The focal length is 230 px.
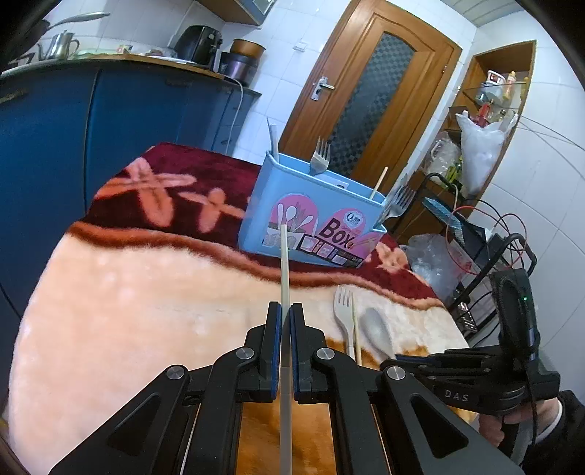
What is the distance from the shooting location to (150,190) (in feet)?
0.849

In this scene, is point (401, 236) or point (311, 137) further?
point (311, 137)

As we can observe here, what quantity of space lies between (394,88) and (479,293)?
132.4 cm

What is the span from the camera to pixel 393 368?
0.220ft

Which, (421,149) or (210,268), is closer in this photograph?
(210,268)

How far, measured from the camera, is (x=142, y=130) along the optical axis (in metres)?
0.564

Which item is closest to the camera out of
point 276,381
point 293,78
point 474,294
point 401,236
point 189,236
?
point 276,381

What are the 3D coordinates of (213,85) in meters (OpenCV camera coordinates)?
(-0.336, -0.749, 0.783)

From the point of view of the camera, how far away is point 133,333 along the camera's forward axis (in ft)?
0.416

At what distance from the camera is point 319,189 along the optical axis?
223 mm

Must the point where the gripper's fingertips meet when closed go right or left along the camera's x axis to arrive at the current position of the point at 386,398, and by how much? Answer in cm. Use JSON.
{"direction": "right", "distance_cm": 3.4}

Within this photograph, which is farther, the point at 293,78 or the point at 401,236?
the point at 293,78

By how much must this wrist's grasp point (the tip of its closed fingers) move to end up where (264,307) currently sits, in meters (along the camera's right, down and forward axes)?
(-0.021, 0.017, 0.067)

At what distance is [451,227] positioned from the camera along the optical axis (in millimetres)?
479

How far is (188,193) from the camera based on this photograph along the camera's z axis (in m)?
0.292

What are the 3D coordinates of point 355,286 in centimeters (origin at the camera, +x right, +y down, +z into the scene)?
(8.9, 4.7, 28.5)

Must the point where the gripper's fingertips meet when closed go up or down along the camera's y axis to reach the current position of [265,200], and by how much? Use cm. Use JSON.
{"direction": "up", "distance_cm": 8.6}

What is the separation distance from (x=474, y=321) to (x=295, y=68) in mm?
1660

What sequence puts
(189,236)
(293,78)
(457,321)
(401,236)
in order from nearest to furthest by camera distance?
(189,236)
(457,321)
(401,236)
(293,78)

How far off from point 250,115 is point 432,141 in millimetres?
1256

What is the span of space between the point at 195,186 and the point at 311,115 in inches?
48.75

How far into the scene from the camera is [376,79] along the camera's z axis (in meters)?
1.061

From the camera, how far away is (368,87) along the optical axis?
1.102 m

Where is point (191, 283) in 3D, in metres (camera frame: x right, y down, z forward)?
(-0.084, 0.029, 0.183)

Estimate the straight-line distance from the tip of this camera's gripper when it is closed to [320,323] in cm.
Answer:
9.4

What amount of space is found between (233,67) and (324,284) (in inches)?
55.42

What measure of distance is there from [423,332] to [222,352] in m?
0.273
